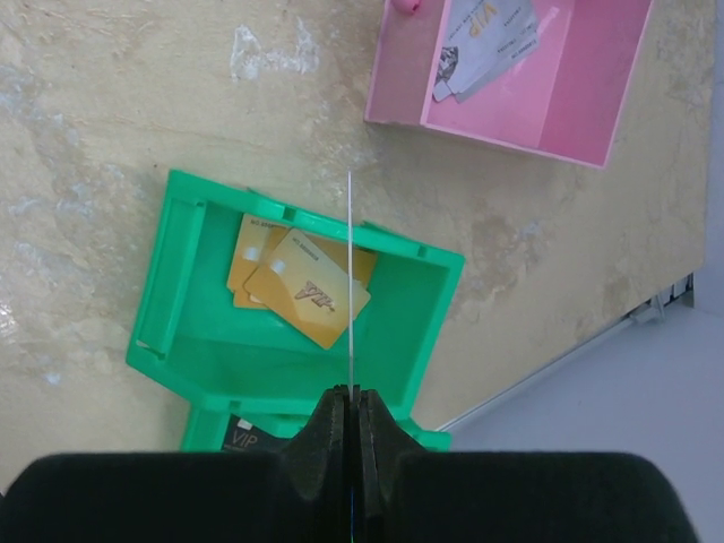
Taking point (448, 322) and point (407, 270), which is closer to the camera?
point (407, 270)

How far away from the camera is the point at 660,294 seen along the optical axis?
0.582 meters

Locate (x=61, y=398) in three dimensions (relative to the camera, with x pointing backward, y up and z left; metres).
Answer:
(-0.313, -0.082, 0.195)

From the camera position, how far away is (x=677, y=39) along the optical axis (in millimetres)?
458

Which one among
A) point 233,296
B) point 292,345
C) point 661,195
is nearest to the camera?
point 233,296

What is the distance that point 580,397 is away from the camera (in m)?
0.530

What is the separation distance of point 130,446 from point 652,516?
1.240 feet

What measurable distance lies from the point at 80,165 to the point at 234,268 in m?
0.108

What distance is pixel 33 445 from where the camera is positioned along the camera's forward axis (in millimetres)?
314

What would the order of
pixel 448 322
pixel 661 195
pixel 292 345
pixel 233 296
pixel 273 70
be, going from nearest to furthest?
pixel 273 70 → pixel 233 296 → pixel 292 345 → pixel 448 322 → pixel 661 195

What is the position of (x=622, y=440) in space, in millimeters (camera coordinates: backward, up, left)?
(-468, -163, -251)

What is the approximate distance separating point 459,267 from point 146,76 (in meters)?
0.221

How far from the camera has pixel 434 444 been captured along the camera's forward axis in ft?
1.170

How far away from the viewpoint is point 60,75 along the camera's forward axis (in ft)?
0.862

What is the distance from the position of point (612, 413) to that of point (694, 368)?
0.376 feet

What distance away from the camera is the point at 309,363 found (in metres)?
0.357

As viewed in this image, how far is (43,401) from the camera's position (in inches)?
12.17

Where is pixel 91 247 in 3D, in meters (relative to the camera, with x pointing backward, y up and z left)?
(-0.294, 0.015, 0.164)

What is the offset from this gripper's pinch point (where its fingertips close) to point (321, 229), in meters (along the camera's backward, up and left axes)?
(-0.123, 0.061, 0.019)

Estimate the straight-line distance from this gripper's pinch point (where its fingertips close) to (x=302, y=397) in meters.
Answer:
0.163

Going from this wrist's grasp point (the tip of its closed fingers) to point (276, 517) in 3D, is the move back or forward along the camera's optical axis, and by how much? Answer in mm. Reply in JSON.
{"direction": "back", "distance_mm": 110}

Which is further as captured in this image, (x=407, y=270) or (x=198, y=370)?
(x=407, y=270)

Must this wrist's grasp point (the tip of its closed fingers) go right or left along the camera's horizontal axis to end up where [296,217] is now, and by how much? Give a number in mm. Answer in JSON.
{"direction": "left", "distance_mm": 31}

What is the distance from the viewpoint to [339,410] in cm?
10.5

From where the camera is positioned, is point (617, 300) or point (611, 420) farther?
point (617, 300)

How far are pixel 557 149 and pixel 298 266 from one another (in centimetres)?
23.1

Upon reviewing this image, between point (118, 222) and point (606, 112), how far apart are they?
346 mm
